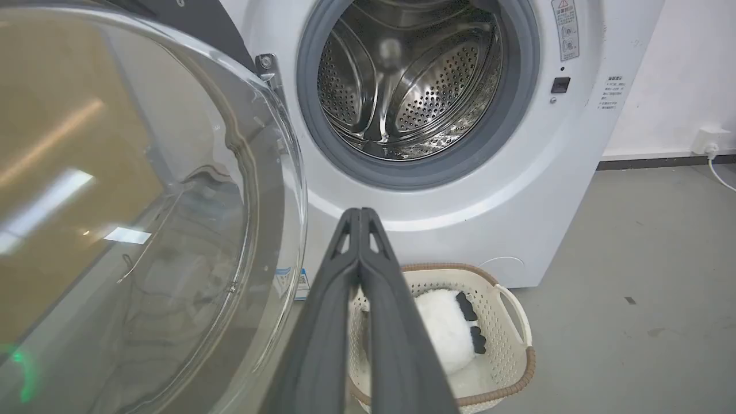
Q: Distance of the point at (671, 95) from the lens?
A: 88 cm
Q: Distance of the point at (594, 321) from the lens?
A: 59 cm
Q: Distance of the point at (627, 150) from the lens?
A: 99 cm
